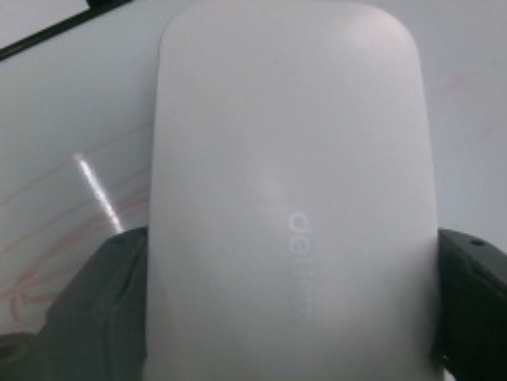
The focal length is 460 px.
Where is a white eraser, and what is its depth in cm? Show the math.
Position in the image: (295, 379)
Endpoints: (150, 242), (436, 242)
Size in the image = 436 - 150 = 286 px
Physical size ≈ 5.7 cm
Depth = focal length * physical size / size in the image = 460 * 5.7 / 286 = 9.2 cm
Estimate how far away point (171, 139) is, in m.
0.094
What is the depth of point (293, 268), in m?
0.088
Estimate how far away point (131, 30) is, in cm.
12.9
